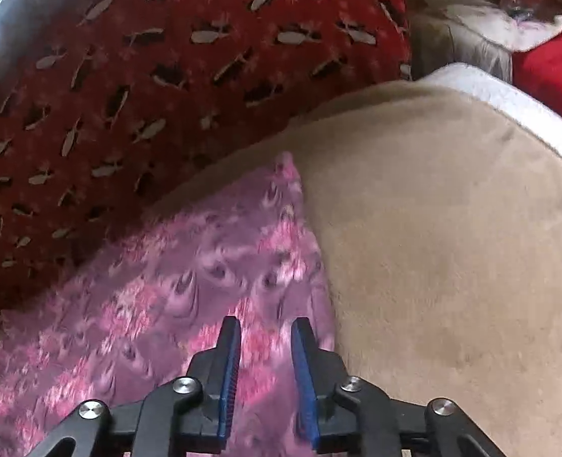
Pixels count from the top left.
Give the depth of pixel (406,387) relative to the camera. Tell me briefly. 12.1 cm, roughly.
How far is pixel (159,203) from where the picture was taken? Tell me briefly. 33.1 cm from the camera.
Judge whether pixel (267,104) lies more than 20 cm away from the camera. Reply YES or NO. YES
Tell me if pixel (503,258) is nearer to the camera than 30 cm. Reply YES or NO. YES
At what distance from the camera does pixel (137,412) appear? Tell me briefly. 6.6 cm, roughly.
